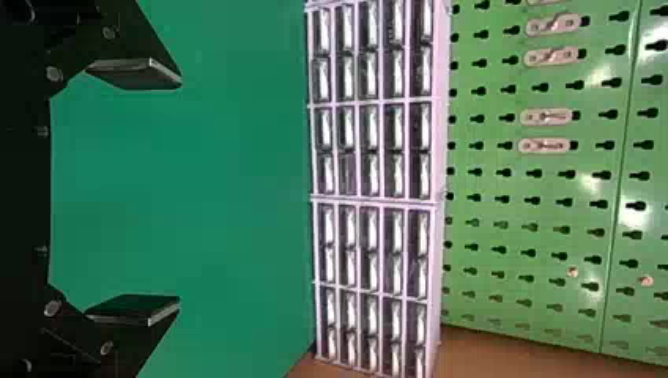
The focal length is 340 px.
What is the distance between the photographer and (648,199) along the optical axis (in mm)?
546

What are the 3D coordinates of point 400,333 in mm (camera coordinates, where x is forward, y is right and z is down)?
(591, 114, 246)

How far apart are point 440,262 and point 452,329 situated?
208mm

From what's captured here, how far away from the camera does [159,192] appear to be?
13.63 inches

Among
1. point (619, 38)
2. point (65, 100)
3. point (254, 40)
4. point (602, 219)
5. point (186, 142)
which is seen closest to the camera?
point (65, 100)

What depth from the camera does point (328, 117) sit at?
1.938 ft

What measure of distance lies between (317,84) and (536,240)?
1.607ft

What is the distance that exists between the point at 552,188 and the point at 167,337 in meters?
0.636

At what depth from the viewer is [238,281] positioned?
0.460 metres

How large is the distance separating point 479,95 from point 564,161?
0.614 feet

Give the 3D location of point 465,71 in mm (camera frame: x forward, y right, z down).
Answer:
(631, 242, -225)

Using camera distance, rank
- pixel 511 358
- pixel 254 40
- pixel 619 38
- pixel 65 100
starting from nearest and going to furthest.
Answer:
pixel 65 100 < pixel 254 40 < pixel 619 38 < pixel 511 358

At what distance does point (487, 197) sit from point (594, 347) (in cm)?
32.9

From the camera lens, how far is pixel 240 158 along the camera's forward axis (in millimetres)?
458

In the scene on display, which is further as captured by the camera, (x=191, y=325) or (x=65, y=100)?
(x=191, y=325)

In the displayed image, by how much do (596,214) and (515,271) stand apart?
0.168 m

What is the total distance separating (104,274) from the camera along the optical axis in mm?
296

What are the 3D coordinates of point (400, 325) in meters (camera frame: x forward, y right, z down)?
(0.589, 0.113, 0.231)

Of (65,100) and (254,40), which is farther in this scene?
(254,40)

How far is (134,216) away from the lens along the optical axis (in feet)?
1.052

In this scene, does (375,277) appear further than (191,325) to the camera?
Yes

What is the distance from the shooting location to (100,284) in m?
0.293

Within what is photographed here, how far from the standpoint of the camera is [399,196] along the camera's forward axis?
1.846 ft
